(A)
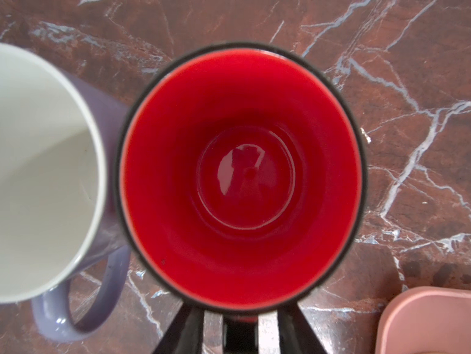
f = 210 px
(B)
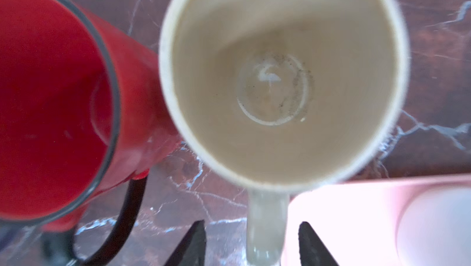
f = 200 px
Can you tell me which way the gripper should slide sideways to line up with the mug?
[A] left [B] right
[A] left

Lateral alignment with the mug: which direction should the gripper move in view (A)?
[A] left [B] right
[A] left

